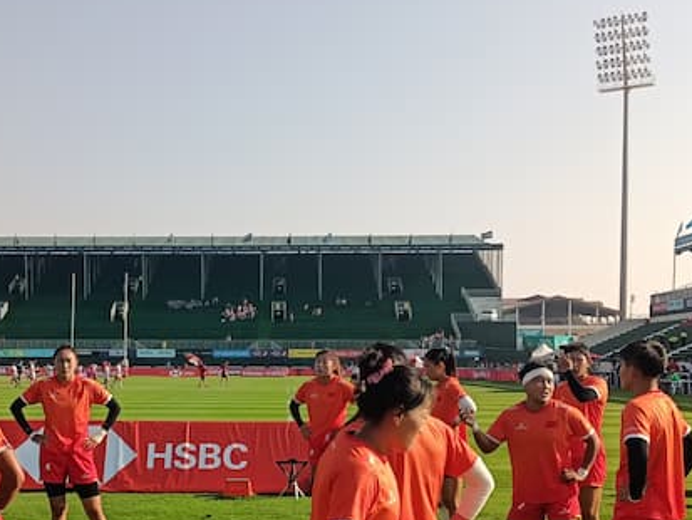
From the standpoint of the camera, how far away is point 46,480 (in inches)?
349

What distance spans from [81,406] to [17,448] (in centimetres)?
553

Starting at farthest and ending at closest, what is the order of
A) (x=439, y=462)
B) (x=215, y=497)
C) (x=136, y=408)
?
(x=136, y=408), (x=215, y=497), (x=439, y=462)

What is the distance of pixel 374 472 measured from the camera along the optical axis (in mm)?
3333

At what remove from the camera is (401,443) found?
3.51 m

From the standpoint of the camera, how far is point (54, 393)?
8.96 m

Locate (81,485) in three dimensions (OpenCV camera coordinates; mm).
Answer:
(-2618, 2228, 8792)

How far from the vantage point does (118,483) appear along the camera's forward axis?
47.6ft

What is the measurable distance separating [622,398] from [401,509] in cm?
4298

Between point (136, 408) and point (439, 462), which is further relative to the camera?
point (136, 408)

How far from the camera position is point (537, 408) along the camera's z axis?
7.89m

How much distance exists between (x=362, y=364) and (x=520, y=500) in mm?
3480

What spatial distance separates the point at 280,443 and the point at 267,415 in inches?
653

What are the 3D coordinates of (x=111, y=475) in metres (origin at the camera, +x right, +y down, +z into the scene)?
(-3.80, 3.49, 14.48)

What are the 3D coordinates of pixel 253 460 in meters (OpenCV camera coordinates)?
(-1.51, 3.29, 14.95)

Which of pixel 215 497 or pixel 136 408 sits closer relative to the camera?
pixel 215 497

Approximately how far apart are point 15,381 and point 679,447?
47.8m

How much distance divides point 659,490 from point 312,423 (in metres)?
4.92

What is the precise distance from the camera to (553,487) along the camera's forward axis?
770cm

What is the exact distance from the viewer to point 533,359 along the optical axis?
800 centimetres

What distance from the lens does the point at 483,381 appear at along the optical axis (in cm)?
6398

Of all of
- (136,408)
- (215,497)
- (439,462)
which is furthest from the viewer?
(136,408)
